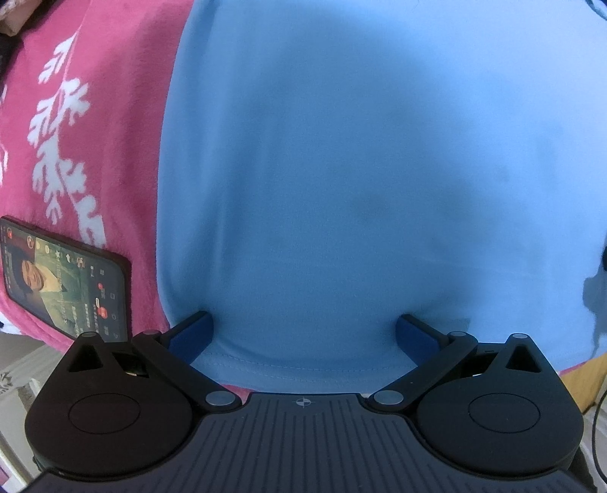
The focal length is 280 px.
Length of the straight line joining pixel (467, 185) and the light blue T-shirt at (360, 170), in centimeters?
5.1 centimeters
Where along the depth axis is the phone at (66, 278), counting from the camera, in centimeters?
12.9 centimeters
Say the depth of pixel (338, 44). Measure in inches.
3.7 inches
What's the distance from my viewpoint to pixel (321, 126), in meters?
0.104 meters
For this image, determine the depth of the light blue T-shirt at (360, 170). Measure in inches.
4.3 inches
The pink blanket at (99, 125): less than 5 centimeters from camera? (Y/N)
N
